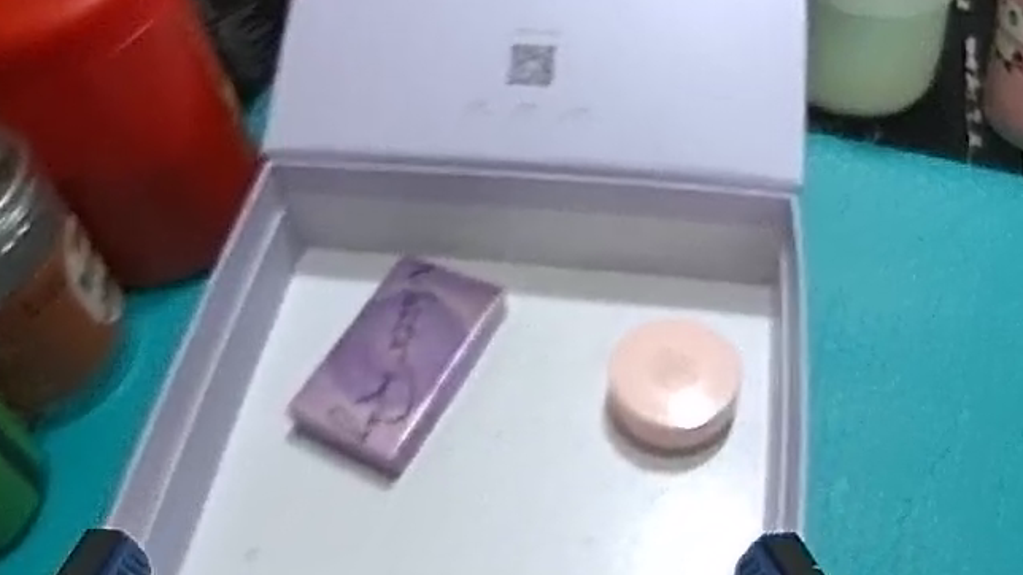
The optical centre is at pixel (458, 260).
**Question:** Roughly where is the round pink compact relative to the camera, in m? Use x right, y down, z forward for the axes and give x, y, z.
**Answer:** 0.085, 0.043, 0.352

